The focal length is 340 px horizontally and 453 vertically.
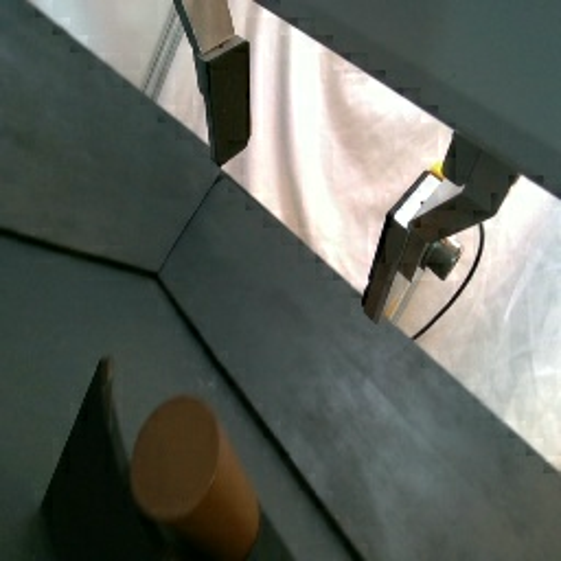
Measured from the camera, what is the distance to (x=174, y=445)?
0.488ft

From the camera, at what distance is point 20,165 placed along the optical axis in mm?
361

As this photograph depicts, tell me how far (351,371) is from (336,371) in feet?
0.061

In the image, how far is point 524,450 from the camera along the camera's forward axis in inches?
14.24

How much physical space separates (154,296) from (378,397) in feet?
0.988

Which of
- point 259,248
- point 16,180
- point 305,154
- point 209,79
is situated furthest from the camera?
point 305,154

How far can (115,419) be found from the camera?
16.8cm

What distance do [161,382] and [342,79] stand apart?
1.831 feet

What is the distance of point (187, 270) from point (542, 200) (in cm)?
49.2

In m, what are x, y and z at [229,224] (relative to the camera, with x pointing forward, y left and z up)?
(0.560, 0.073, 0.071)

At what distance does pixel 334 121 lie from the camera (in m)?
0.668

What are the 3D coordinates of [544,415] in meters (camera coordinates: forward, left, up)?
(0.377, -0.300, -0.110)

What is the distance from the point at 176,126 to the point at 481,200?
54.6cm

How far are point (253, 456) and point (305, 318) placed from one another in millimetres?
161

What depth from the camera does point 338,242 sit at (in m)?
0.625

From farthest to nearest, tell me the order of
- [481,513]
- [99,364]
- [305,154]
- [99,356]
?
[305,154] > [481,513] > [99,356] > [99,364]

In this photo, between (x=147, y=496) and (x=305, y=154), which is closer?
(x=147, y=496)

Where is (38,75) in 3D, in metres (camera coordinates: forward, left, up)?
(0.385, 0.267, 0.176)

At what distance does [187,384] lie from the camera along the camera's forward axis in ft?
1.177

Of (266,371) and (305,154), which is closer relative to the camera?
(266,371)

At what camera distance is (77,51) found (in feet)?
1.403

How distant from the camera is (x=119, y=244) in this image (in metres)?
0.452
